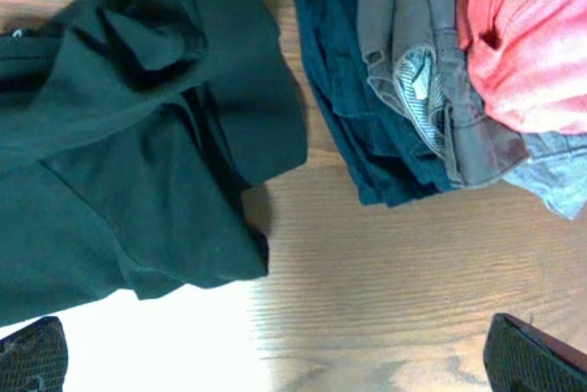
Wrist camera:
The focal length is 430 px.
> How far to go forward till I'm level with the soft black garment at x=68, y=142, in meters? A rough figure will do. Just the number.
0.16
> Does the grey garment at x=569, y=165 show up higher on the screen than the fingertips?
yes
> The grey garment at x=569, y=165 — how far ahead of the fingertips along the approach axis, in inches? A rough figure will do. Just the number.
8
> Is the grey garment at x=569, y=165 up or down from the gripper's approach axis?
down
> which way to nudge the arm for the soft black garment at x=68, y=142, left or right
left
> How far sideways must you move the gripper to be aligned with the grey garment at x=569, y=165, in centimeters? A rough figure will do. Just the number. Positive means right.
21
